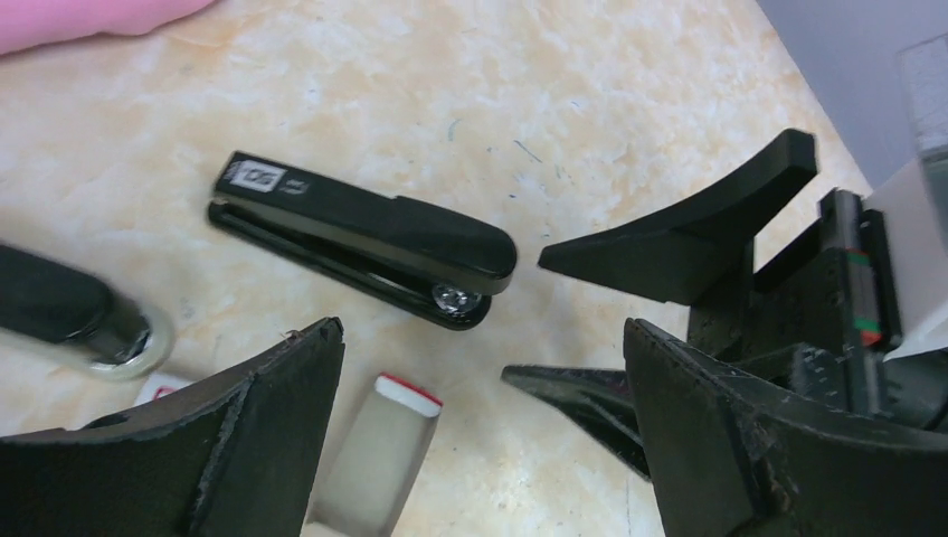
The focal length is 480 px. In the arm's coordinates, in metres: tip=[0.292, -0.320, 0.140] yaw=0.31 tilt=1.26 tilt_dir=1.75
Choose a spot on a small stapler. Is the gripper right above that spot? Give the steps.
Small stapler: at (413, 252)
Spot straight below the gripper: (401, 381)
Offset right in the picture ≈ -0.009 m (measured parallel to the ground, though from here the point appears right of the landing spot)
Offset up in the picture ≈ 0.049 m
Picture right, in the arm's axes = (cos(yaw), sin(yaw)) = (cos(0.31), sin(0.31)) = (0.952, 0.305)
Picture up, in the arm's axes = (-sin(yaw), cos(yaw)) = (-0.305, 0.952)
Move = offset right × picture right + offset up × picture up = -0.009 × (0.952, 0.305) + 0.049 × (-0.305, 0.952) = (-0.024, 0.044) m
New position = tip + move = (0.292, -0.320) + (-0.024, 0.044) = (0.268, -0.276) m
Distance to move = √((-0.024)² + 0.044²) = 0.050 m
Lined up (within 0.02 m)? 0.050 ≥ 0.02, so no
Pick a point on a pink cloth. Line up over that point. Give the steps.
Pink cloth: at (37, 21)
Spot straight below the gripper: (401, 381)
Offset right in the picture ≈ -0.185 m
Offset up in the picture ≈ 0.152 m
Picture right, in the arm's axes = (cos(yaw), sin(yaw)) = (cos(0.31), sin(0.31)) = (0.952, 0.305)
Picture up, in the arm's axes = (-sin(yaw), cos(yaw)) = (-0.305, 0.952)
Move = offset right × picture right + offset up × picture up = -0.185 × (0.952, 0.305) + 0.152 × (-0.305, 0.952) = (-0.222, 0.088) m
New position = tip + move = (0.292, -0.320) + (-0.222, 0.088) = (0.070, -0.232) m
Distance to move = √((-0.222)² + 0.088²) = 0.239 m
Lined up already (within 0.02 m)? 0.239 ≥ 0.02, so no
